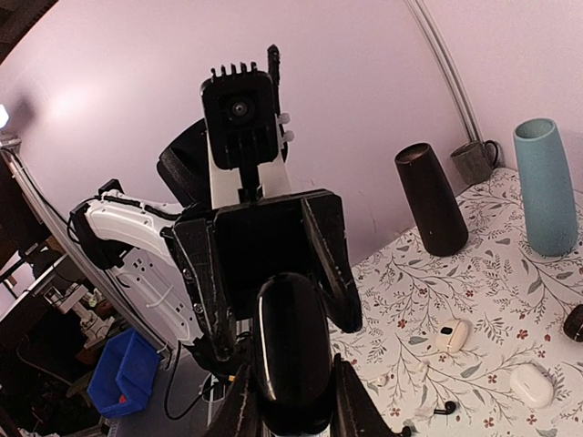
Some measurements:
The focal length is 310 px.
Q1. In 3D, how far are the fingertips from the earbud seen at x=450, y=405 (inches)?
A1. 13.9 in

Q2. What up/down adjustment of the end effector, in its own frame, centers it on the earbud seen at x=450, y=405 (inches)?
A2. 10.4 in down

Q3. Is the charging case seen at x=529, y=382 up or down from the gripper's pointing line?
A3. down

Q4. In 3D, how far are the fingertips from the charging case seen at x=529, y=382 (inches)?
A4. 13.8 in

